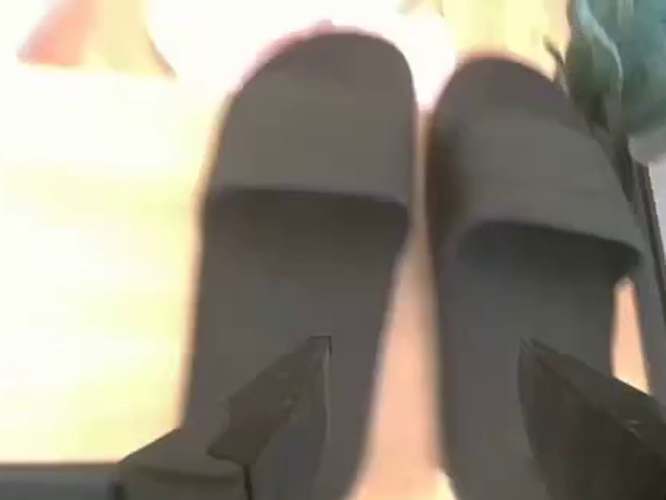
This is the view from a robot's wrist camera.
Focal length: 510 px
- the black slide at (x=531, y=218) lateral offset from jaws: Right 0.05m.
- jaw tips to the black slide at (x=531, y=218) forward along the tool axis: 0.11m.
